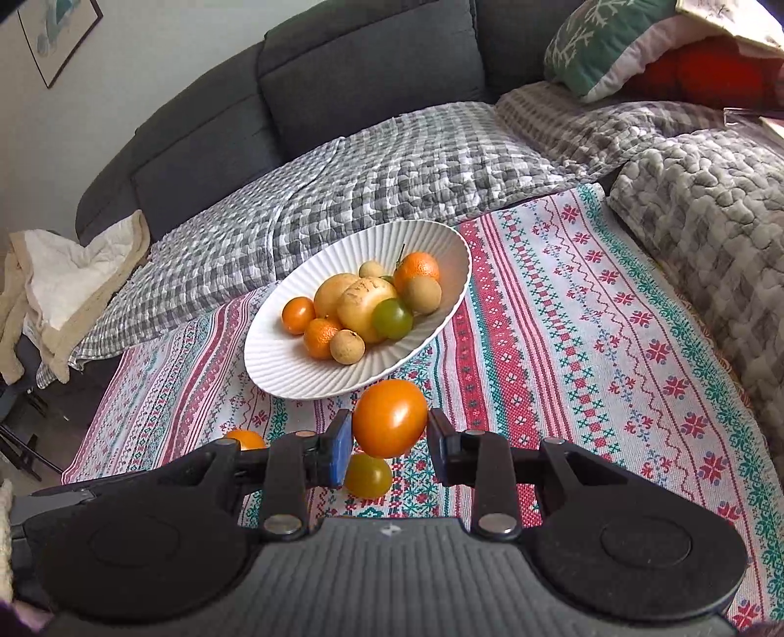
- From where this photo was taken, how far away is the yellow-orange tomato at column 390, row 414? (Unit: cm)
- Approximately 13 centimeters.
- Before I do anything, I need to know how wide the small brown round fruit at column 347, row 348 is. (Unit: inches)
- 1 inch, roughly.
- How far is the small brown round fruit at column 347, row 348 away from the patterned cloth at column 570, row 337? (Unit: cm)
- Estimated: 16 centimeters.
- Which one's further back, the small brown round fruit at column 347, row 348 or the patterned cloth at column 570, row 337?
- The small brown round fruit, by depth.
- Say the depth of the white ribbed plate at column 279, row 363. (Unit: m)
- I'd estimate 0.30 meters.
